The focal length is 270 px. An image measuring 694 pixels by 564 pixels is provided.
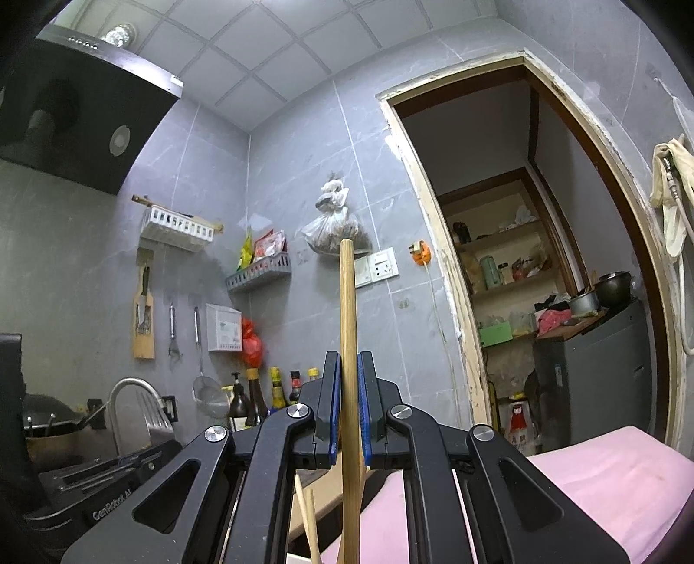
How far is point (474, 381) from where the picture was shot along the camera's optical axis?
24.05 inches

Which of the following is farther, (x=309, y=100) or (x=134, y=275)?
(x=309, y=100)

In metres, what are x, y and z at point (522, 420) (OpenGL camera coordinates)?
(1.052, -0.768, -1.178)

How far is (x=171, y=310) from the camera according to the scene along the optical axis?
2.394 feet

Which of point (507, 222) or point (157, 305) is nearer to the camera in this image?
point (157, 305)

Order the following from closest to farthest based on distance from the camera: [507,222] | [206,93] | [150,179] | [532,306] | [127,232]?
[127,232], [150,179], [206,93], [532,306], [507,222]

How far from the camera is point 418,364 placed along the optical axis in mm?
685

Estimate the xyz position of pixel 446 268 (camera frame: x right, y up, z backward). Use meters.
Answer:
(0.285, 0.060, -0.701)

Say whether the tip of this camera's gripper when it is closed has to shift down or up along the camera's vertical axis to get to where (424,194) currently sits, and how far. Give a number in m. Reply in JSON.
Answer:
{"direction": "up", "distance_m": 0.329}

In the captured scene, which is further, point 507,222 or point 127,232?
point 507,222

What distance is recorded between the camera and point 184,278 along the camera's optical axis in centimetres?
81.1

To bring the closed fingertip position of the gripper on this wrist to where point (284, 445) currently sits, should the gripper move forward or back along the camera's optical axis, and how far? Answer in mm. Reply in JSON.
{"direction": "back", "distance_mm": 66}

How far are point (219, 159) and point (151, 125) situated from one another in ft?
2.316

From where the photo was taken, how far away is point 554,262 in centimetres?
149.9

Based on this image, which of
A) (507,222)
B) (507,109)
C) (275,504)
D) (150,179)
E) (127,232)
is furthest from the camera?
(507,222)

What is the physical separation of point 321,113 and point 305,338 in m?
1.000

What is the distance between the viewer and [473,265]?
184.0 centimetres

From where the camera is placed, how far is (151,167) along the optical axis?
0.741 metres

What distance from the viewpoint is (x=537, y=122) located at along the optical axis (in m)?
1.060

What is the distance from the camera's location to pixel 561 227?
1368 millimetres

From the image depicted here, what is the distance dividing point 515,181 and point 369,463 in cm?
226.2

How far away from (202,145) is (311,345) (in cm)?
104.2

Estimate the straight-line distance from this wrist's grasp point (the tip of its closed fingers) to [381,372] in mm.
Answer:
642

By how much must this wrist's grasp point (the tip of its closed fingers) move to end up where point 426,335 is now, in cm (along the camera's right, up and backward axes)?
(22.1, -8.5, -56.0)

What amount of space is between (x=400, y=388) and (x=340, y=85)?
1.334 metres

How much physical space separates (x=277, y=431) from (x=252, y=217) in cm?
120.6

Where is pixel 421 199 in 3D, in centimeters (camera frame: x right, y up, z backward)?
(23.5, 27.6, -75.9)
